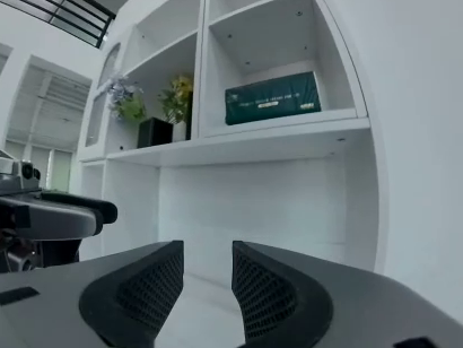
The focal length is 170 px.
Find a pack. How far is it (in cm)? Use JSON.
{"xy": [273, 96], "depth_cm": 26.4}
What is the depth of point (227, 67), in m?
0.454
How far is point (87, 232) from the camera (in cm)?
11.8
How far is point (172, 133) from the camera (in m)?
0.582
